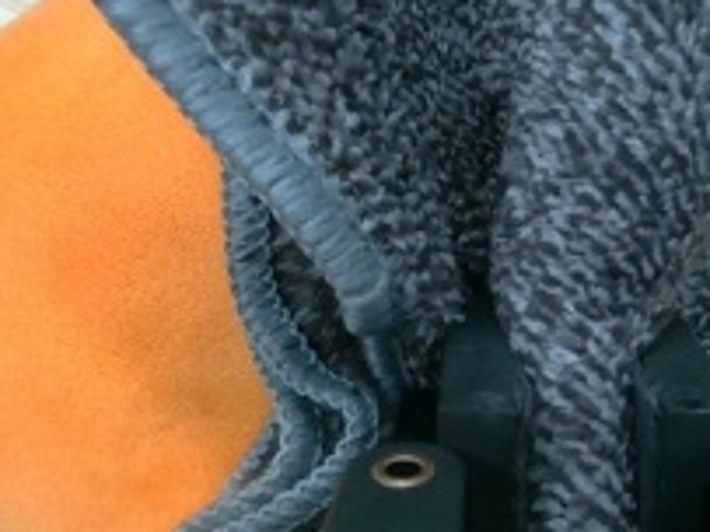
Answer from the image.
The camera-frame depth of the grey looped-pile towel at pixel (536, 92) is 7.5 centimetres.
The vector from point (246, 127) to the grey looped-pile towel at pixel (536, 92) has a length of 2.8 centimetres.
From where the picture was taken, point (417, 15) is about 7.6 centimetres away.
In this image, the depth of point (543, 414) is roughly 7.5 centimetres.
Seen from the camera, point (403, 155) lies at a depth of 7.6 centimetres.
